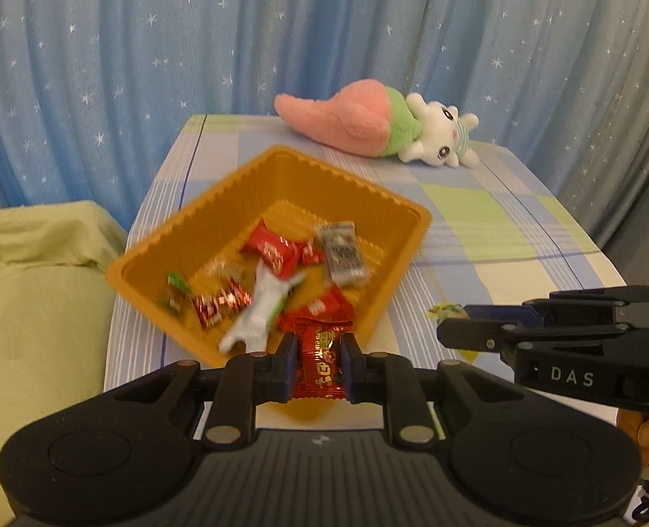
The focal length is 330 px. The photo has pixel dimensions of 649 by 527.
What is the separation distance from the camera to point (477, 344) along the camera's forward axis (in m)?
0.17

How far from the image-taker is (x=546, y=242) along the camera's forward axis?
0.48 metres

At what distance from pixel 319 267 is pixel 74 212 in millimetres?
645

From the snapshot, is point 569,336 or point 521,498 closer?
point 521,498

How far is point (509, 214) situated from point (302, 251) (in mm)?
391

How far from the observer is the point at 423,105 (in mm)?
510

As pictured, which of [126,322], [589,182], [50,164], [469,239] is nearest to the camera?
[126,322]

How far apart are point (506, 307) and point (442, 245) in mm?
253

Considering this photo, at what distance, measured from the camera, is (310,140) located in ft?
1.87

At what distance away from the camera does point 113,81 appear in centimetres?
54.1

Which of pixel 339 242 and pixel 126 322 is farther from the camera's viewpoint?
pixel 339 242

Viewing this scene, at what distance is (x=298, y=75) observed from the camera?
0.66 meters

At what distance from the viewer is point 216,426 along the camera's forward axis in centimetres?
6.2

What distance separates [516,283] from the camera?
0.40m

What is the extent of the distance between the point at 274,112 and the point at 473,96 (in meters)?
0.50

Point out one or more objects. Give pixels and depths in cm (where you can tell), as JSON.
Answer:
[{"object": "red foil snack packet", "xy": [320, 362], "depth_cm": 14.3}, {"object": "pale green cushion", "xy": [32, 289]}, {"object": "table", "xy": [483, 210], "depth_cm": 50.4}, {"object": "orange plastic tray", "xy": [205, 210], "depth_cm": 31.5}, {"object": "blue starred curtain", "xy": [107, 68], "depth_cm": 50.8}, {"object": "yellow packet", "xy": [443, 309]}]

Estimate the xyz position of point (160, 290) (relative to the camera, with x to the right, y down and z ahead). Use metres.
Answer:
(-0.157, 0.026, 0.289)

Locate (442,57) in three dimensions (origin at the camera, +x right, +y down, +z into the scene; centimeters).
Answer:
(29.2, -50.7, 66.3)
